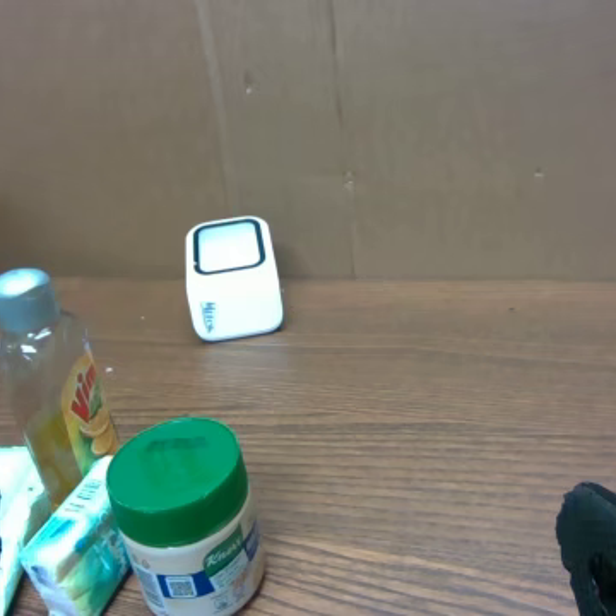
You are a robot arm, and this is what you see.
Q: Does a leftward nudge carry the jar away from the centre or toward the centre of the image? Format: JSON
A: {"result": "away from the centre"}
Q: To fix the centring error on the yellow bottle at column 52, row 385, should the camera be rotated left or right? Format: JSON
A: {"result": "left"}
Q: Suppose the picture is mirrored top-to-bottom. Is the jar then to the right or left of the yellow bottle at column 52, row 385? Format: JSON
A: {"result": "right"}
